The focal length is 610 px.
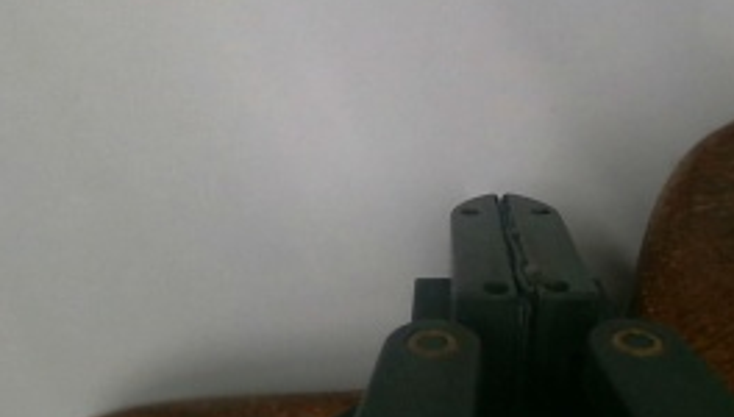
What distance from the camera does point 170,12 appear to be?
0.127 metres

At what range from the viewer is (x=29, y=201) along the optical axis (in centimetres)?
13.4

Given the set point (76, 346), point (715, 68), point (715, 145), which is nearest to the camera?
point (715, 145)

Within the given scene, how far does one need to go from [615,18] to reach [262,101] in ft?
0.234

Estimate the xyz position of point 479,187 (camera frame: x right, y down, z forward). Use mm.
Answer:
(22, -4, 117)

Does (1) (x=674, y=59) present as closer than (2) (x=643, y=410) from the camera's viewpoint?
No

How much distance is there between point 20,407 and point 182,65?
0.078m

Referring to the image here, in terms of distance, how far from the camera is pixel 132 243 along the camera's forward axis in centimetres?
13.0

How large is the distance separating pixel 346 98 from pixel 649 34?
0.198 feet

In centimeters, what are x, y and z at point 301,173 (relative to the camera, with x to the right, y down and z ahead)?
(-1.2, -0.7, 12.3)

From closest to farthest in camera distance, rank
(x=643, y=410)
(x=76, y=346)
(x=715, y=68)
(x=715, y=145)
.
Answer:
1. (x=643, y=410)
2. (x=715, y=145)
3. (x=715, y=68)
4. (x=76, y=346)

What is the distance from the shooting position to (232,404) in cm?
12.5

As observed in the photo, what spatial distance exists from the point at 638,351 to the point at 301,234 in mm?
73

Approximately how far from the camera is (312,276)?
0.405ft

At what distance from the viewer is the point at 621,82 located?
0.365 feet

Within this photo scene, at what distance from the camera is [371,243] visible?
12.1 cm

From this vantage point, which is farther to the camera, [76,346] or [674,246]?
[76,346]

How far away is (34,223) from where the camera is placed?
5.26 inches

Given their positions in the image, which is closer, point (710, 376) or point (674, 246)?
point (710, 376)

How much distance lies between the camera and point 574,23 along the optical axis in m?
0.113

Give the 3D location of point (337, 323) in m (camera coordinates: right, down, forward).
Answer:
(-0.005, 0.023, 0.123)
